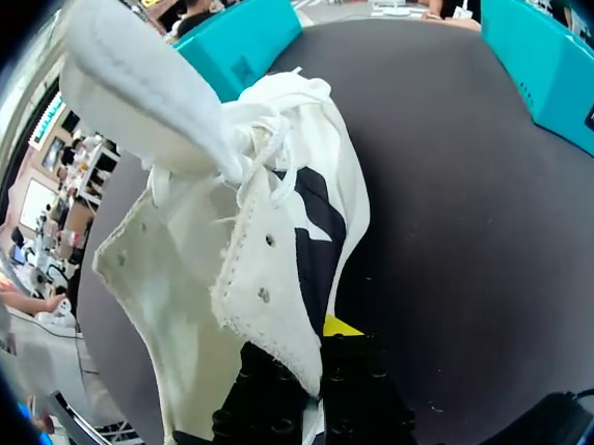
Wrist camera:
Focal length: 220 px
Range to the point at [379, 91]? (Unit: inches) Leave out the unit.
8.3

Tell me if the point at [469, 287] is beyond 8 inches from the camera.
No

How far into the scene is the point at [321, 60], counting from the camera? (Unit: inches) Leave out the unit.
11.0

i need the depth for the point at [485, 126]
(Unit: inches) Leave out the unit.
5.8

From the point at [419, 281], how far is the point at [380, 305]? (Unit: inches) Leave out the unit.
1.3

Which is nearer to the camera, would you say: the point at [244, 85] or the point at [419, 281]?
point at [419, 281]

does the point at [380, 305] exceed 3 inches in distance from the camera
Yes

